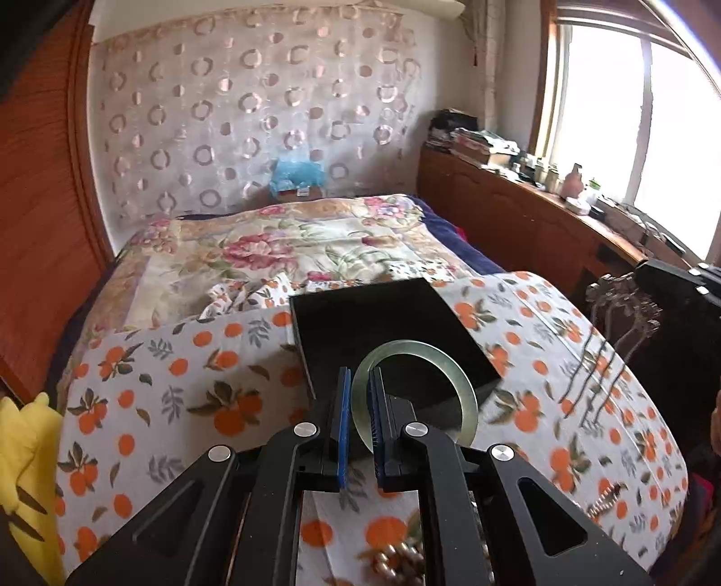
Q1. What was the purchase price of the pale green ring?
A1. Cannot be determined from the photo.

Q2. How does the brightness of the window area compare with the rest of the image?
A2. The window area is overexposed and appears much brighter than the rest of the image.

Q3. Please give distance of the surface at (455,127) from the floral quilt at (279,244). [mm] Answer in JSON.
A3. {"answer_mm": 1566}

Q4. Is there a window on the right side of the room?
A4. Yes, there is a window on the right side of the room.

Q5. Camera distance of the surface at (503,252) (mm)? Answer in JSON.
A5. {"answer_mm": 1458}

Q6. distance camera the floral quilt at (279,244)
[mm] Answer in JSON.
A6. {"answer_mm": 984}

